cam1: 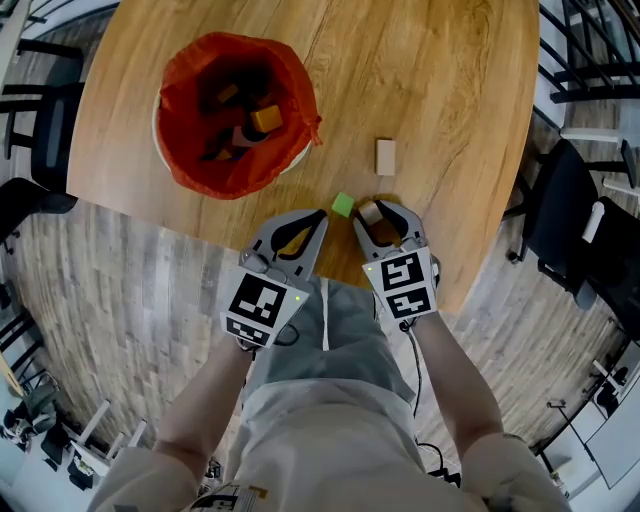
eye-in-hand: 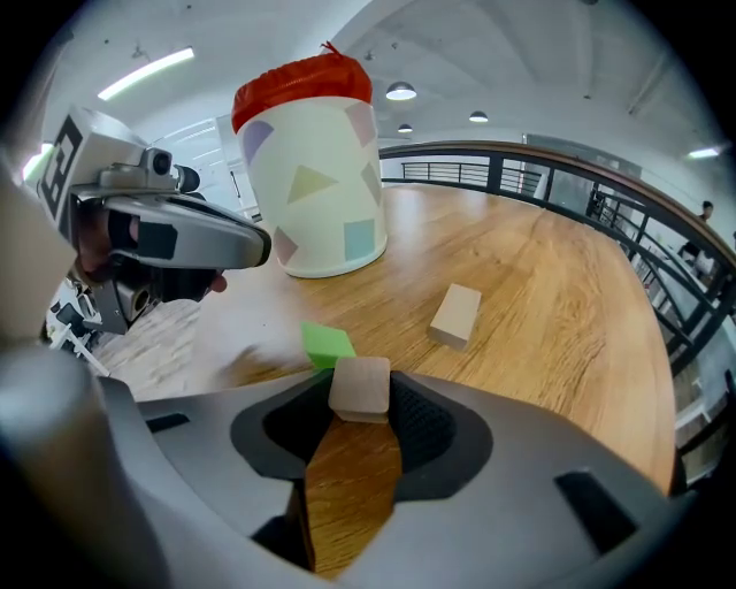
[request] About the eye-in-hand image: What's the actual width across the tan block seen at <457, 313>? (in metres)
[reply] 0.032 m.
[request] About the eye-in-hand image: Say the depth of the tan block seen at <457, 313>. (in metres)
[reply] 0.133 m.
